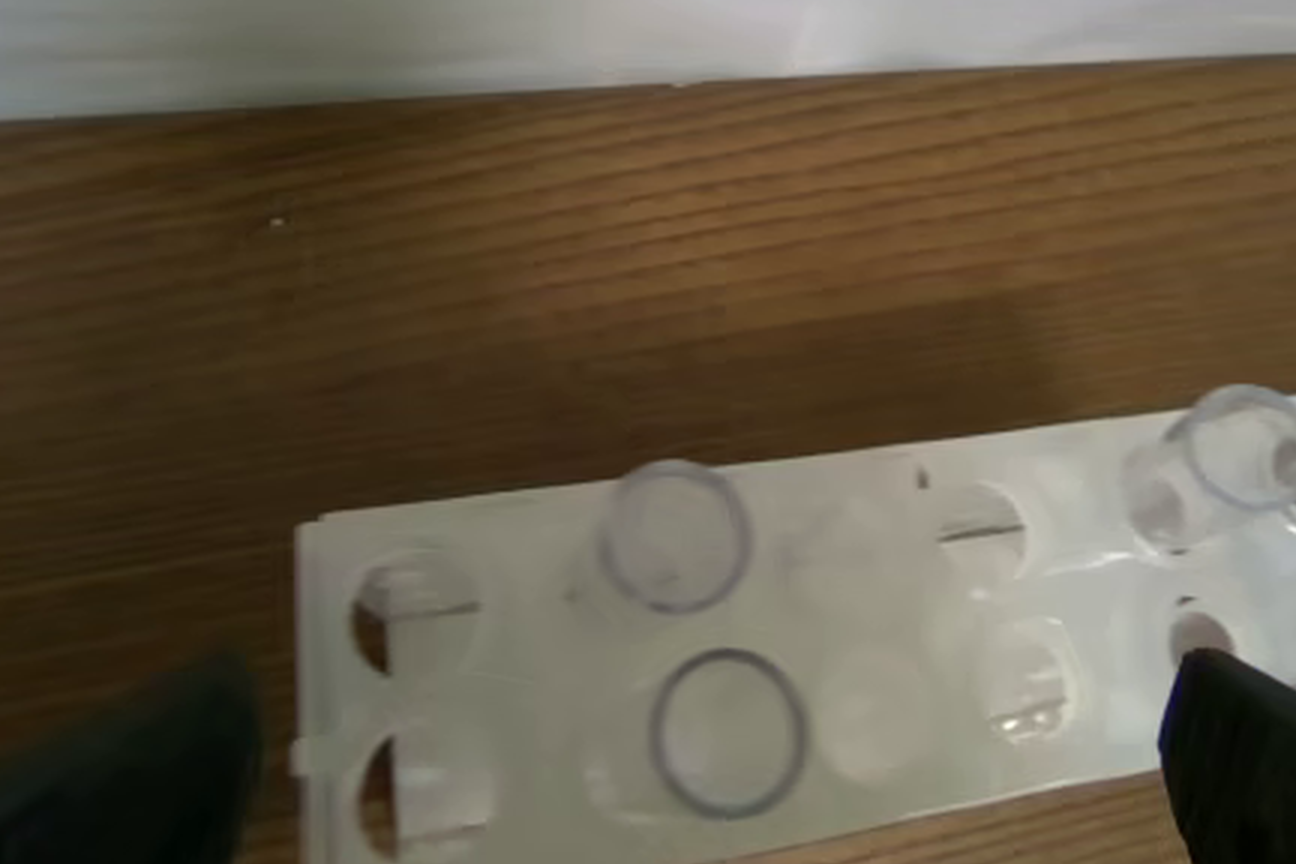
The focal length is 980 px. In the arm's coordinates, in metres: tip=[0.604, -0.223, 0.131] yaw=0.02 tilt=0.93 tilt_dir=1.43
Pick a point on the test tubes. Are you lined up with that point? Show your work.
Test tubes: pixel (673, 538)
Spot straight below the gripper: (659, 737)
Offset right in the image ≈ 0.000 m
Offset up in the image ≈ 0.027 m
Image right, in the arm's axes = (cos(yaw), sin(yaw)) = (cos(0.02), sin(0.02)) = (1.000, 0.020)
Image up, in the arm's axes = (-sin(yaw), cos(yaw)) = (-0.020, 1.000)
Move = offset right * image right + offset up * image up = 0.000 * (1.000, 0.020) + 0.027 * (-0.020, 1.000) = (-0.001, 0.027) m
Goal = tip + move = (0.604, -0.223) + (-0.001, 0.027) = (0.603, -0.196) m
Distance to move = sqrt((-0.001)^2 + 0.027^2) = 0.027 m
Lined up (within 0.02 m)? 0.027 >= 0.02, so no
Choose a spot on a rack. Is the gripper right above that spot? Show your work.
Rack: pixel (883, 625)
Spot straight below the gripper: (659, 737)
Offset right in the image ≈ 0.032 m
Offset up in the image ≈ 0.017 m
Image right, in the arm's axes = (cos(yaw), sin(yaw)) = (cos(0.02), sin(0.02)) = (1.000, 0.020)
Image up, in the arm's axes = (-sin(yaw), cos(yaw)) = (-0.020, 1.000)
Move = offset right * image right + offset up * image up = 0.032 * (1.000, 0.020) + 0.017 * (-0.020, 1.000) = (0.032, 0.018) m
Goal = tip + move = (0.604, -0.223) + (0.032, 0.018) = (0.636, -0.205) m
Distance to move = sqrt(0.032^2 + 0.018^2) = 0.037 m
Lined up (within 0.02 m)? 0.037 >= 0.02, so no
